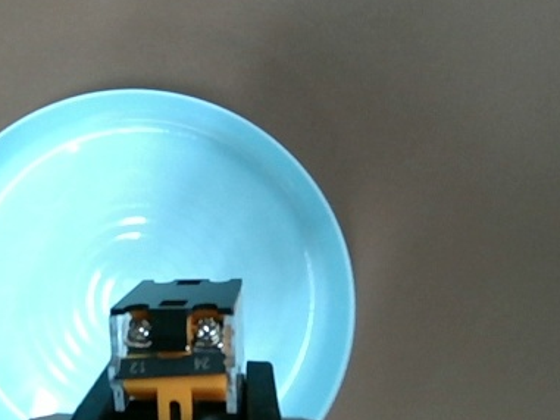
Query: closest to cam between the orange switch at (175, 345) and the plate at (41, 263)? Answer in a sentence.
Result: Of the plate at (41, 263) and the orange switch at (175, 345), the one nearer the lens is the orange switch.
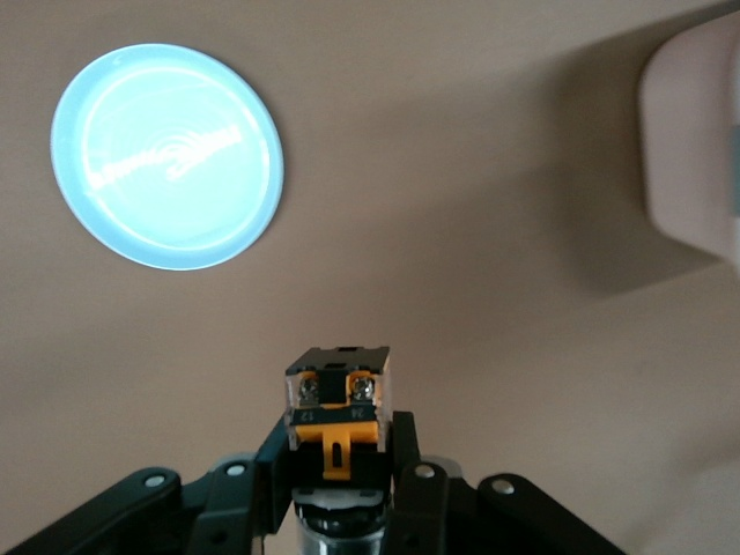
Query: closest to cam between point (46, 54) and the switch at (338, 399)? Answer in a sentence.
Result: Of the switch at (338, 399) and point (46, 54), the one nearer the lens is the switch at (338, 399).
